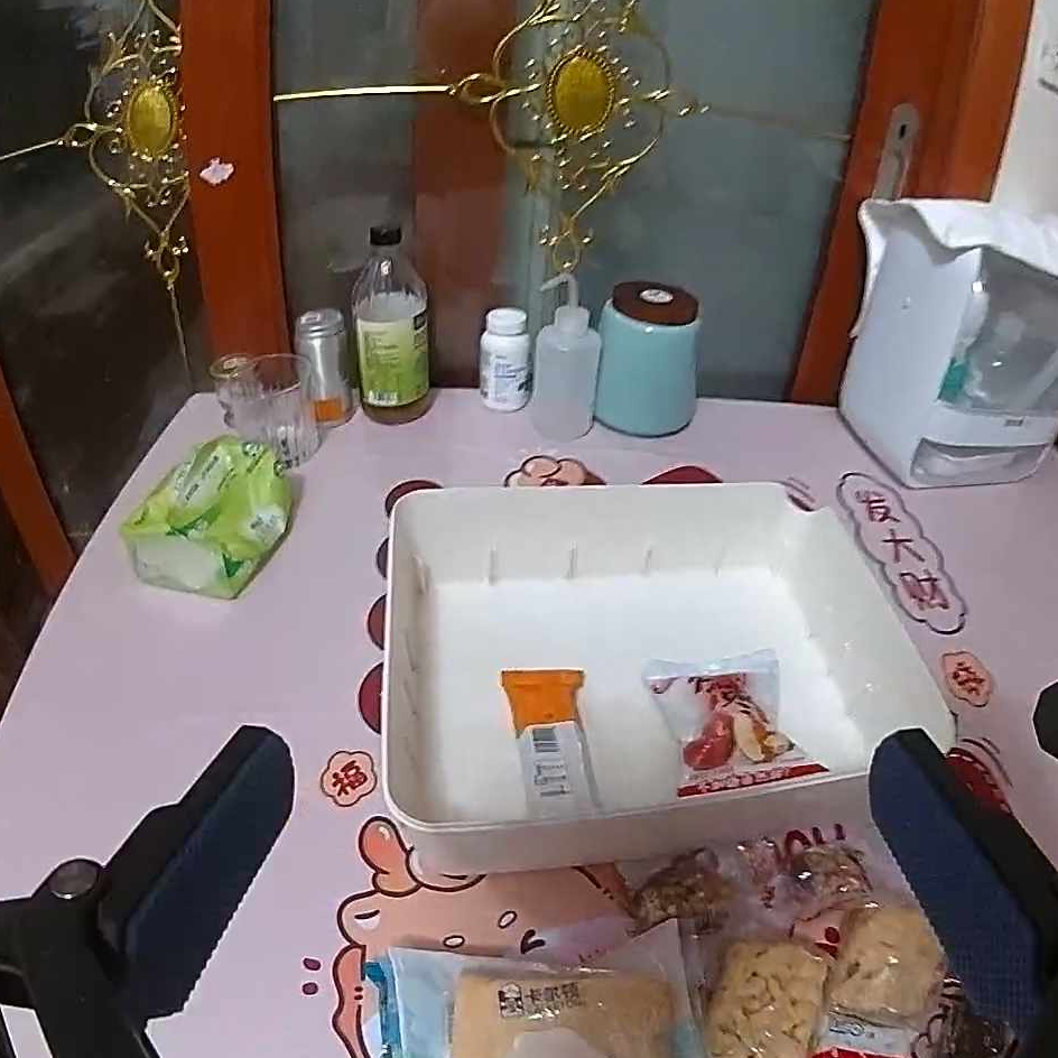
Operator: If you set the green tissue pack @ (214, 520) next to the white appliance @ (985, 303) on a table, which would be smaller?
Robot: green tissue pack
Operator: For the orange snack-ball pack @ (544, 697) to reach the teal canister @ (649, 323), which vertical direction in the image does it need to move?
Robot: up
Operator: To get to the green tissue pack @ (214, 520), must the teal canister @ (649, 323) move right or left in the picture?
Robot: left
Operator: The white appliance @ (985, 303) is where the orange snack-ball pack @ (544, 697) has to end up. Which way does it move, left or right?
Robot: right
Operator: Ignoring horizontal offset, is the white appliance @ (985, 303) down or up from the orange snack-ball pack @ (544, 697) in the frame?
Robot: up
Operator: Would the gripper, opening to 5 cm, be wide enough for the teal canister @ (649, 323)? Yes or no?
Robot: no
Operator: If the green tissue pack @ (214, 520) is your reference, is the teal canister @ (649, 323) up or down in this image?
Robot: up
